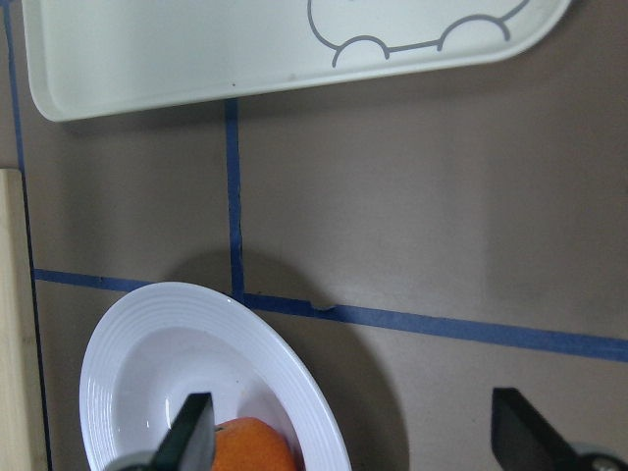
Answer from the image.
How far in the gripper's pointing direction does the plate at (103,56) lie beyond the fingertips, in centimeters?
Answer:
18.3 cm
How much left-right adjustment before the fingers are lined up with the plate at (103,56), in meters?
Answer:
left: 0.166 m
